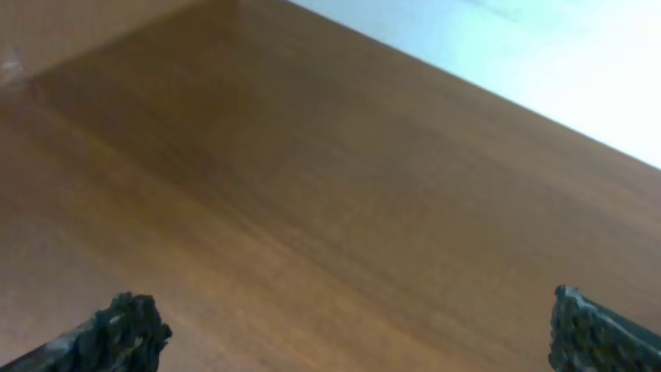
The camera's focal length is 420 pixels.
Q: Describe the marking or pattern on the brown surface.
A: Faint wood-like grain streaks
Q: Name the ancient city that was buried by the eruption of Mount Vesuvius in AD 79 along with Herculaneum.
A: The Roman city of Pompeii was buried by that eruption.
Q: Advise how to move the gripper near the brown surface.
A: Lower it slowly and stop at light contact so the fingertips don't scratch the surface.
Q: Could you estimate how far the point at (525, 17) is from the camera? Give it in cm.
A: 53.4cm
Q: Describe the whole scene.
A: A smooth brown surface that looks like wood fills most of the view, with a bright, pale area at the top right. Two dark, rough-textured gripper fingertips show at the bottom left and bottom right. No object is between them.
